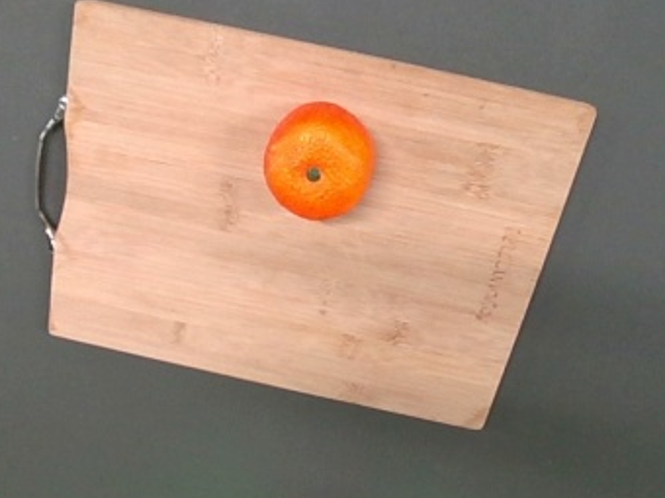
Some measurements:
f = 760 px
Looking at the orange at (321, 151) and the pale rectangular bamboo cutting board at (392, 305), the one that is larger in real life is the pale rectangular bamboo cutting board.
Along the image's vertical axis, the pale rectangular bamboo cutting board at (392, 305) is displaced from the orange at (321, 151) in this direction: down.
